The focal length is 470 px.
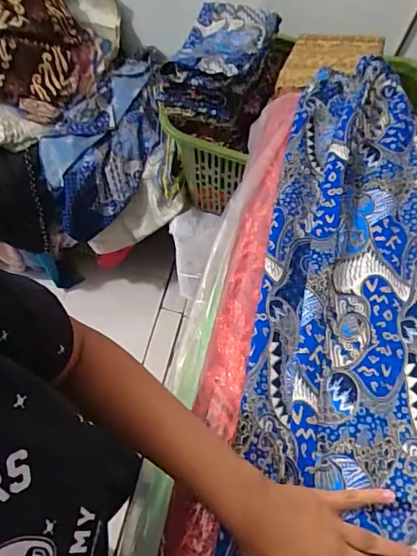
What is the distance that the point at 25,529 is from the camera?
0.883ft

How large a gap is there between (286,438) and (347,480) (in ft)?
0.196

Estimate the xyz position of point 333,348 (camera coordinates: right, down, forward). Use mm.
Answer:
(122, 69, 466)

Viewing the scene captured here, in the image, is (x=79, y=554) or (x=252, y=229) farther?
(x=252, y=229)

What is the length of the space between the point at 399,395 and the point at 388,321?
0.075 meters

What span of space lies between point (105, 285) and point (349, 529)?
4.074 ft

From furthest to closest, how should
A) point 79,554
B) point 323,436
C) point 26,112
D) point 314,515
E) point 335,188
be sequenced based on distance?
1. point 26,112
2. point 335,188
3. point 323,436
4. point 314,515
5. point 79,554

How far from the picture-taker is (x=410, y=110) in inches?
24.22

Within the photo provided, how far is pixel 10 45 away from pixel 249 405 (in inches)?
38.90

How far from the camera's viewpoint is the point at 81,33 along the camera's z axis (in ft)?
3.687

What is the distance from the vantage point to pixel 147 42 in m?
1.215

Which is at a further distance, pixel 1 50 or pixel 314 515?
pixel 1 50

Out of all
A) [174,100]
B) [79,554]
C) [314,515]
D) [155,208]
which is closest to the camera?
[79,554]

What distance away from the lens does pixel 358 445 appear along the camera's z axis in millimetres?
422

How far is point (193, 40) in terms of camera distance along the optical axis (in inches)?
38.54

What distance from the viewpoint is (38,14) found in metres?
1.045

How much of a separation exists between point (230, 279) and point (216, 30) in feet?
2.268

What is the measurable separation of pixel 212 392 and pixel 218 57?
0.674 meters

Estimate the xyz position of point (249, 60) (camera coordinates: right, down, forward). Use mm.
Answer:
(78, -409, 883)

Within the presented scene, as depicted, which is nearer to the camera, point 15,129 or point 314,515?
point 314,515

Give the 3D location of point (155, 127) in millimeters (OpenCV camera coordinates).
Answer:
(-133, -379, 1182)

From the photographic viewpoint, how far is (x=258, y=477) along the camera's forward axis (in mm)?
377

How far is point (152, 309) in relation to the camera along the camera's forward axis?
1.525 m
